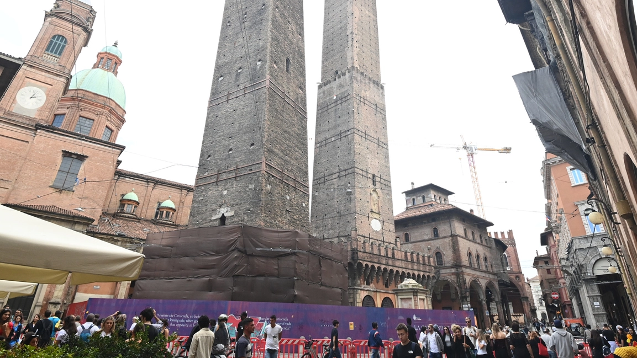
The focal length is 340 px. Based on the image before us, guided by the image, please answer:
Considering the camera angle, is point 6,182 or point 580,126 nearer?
point 580,126

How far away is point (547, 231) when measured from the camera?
1673 inches

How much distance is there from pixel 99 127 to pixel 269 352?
27195 mm

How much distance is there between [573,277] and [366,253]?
13778mm

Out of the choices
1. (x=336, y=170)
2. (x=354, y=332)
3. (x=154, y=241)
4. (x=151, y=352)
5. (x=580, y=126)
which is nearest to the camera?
(x=151, y=352)

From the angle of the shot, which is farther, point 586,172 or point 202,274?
point 202,274

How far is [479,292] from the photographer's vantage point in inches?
1133

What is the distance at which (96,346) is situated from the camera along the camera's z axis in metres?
3.61

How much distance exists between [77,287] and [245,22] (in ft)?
57.4

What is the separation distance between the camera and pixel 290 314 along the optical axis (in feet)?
35.1

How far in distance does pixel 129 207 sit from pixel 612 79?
28165mm

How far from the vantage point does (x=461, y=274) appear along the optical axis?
88.8 feet

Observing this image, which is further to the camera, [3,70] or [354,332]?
[354,332]

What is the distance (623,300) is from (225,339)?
83.6ft

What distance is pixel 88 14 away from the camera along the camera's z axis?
88.3 ft

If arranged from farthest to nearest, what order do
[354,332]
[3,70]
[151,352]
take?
1. [354,332]
2. [3,70]
3. [151,352]

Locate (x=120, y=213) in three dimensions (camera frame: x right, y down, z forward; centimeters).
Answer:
(-1452, 256, 2461)

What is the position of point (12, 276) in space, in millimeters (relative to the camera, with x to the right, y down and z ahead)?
(-3816, 1212, 4180)

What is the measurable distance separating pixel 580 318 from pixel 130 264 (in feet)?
93.4

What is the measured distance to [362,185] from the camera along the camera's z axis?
83.6ft

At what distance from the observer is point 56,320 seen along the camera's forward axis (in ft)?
24.8

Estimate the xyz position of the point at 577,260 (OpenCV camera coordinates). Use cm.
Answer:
(1473, 462, 1906)

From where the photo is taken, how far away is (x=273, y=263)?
13359mm
